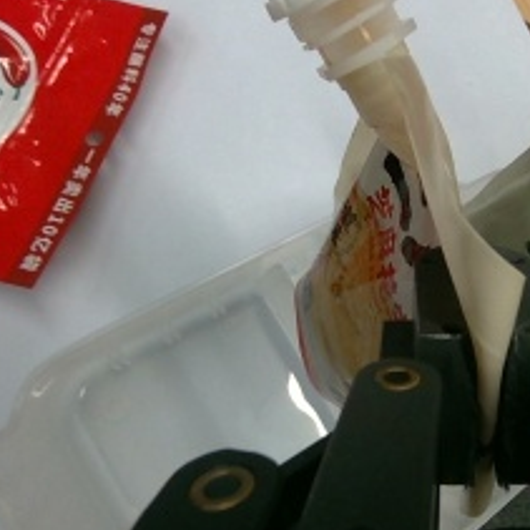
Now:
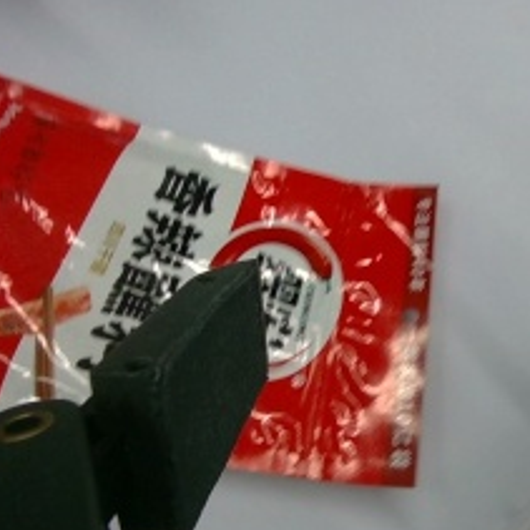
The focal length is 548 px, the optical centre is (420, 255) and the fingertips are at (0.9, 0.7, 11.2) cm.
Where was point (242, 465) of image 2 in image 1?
out of view
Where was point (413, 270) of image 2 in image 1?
[115, 94]
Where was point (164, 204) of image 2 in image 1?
out of view
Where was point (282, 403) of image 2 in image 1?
out of view
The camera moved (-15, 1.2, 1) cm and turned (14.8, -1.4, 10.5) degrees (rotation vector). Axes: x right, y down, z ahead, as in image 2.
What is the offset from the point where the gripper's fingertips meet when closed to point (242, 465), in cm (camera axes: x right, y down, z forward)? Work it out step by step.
Same point in image 1: out of view, so can't triangulate
Depth ≈ 21.2 cm
Right of the camera = (x - centre x) × depth / focal length = (242 - 420) × 21.2 / 548 = -6.9 cm
Down from the camera = (y - centre y) × depth / focal length = (465 - 255) × 21.2 / 548 = 8.1 cm
From the fingertips = (right, down, depth) - fingertips = (-6.9, 8.1, 21.2) - (0.9, 0.7, 11.2) = (-7.8, 7.4, 10.0) cm
Would closing now pinch that exact spot? no
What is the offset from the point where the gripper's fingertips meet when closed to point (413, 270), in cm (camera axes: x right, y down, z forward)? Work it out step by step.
Same point in image 1: (115, 94)
Lens distortion: small
Corrected for the turn = (115, 94) rotated by (-14.8, 1.4, -10.5) degrees = (130, 294)
Shift in x = 130 - 413 = -283 px
Pixels from centre = 130 - 420 = -290 px
Depth = (focal length × move right - pixels from centre × move ahead) / shift = (548 × (-15) - (-290) × 1) / (-283) = (-8220 - (-290)) / (-283) = -7930 / (-283) = 28.0 cm
Right of the camera = (x - centre x) × depth / focal length = (413 - 420) × 28.0 / 548 = -0.4 cm
Down from the camera = (y - centre y) × depth / focal length = (270 - 255) × 28.0 / 548 = 0.8 cm
From the fingertips = (right, down, depth) - fingertips = (-0.4, 0.8, 28.0) - (0.9, 0.7, 11.2) = (-1.3, 0.1, 16.8) cm
Would closing now pinch that exact spot? no
